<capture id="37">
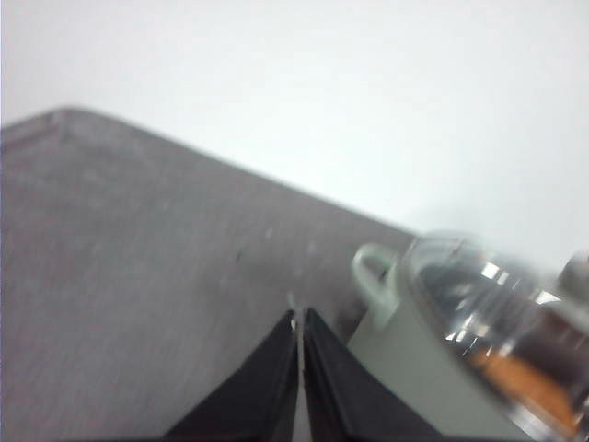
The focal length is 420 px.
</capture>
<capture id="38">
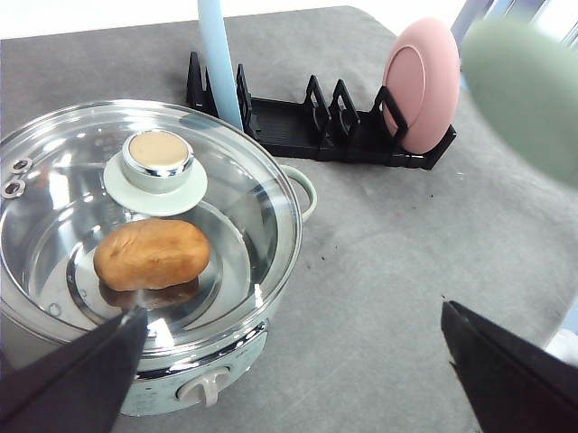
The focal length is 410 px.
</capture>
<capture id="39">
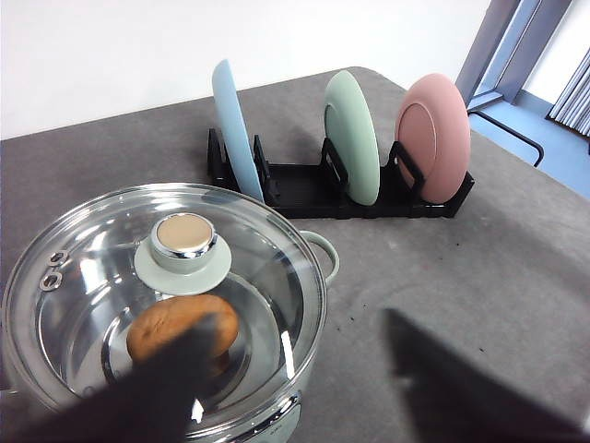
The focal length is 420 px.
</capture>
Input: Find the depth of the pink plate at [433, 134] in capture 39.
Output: About 60 centimetres.
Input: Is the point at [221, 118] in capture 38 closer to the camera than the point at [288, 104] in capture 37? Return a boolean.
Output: True
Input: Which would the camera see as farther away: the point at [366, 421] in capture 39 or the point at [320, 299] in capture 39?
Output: The point at [366, 421] in capture 39.
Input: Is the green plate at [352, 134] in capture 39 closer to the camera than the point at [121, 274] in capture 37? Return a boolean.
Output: False
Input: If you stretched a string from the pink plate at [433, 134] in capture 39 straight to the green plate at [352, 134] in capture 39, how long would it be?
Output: About 13 centimetres.
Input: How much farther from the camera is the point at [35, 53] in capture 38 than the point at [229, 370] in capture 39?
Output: 20 centimetres.
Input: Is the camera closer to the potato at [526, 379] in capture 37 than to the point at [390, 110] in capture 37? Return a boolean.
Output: True
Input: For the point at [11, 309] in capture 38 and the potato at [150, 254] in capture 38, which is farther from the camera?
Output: The potato at [150, 254] in capture 38.
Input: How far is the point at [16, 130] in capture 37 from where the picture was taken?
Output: About 57 centimetres.
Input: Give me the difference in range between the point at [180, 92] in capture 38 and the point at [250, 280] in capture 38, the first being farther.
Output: About 27 centimetres.
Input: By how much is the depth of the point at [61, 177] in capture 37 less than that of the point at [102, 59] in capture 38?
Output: 13 centimetres.
